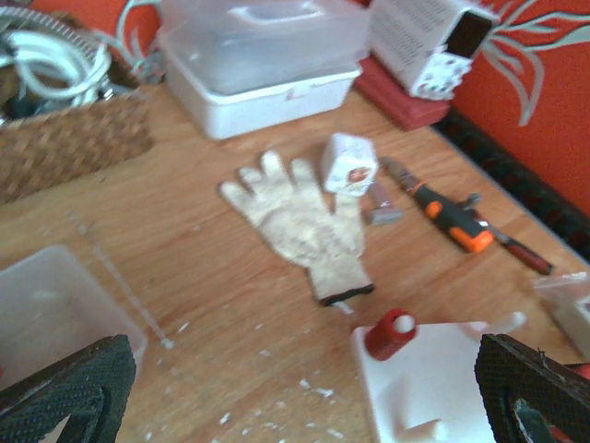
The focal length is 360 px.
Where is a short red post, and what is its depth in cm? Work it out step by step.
Pixel: (390, 334)
Edges: (378, 322), (402, 347)
Size in pixels = sqrt((402 - 378)^2 + (347 - 322)^2) = 35 px
True size: about 2.8 cm
Depth = focal length * true size / size in pixels = 360 * 2.8 / 35 = 28.8 cm
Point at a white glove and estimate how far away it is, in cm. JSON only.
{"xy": [300, 221], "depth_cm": 42.3}
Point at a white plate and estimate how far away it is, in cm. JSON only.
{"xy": [442, 388], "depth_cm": 33.4}
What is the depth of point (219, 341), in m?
0.323
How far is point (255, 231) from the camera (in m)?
0.407
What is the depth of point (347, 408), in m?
0.316
